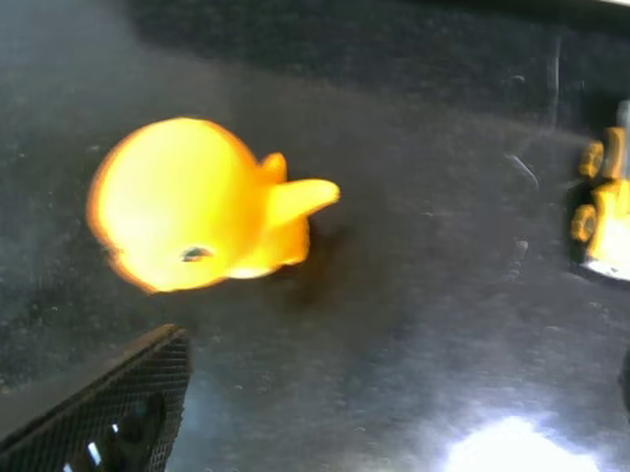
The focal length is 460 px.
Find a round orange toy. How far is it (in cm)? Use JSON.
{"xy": [199, 220], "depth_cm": 16.8}
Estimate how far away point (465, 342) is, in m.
0.277
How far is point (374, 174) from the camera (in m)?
0.310
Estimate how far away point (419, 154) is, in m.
0.312
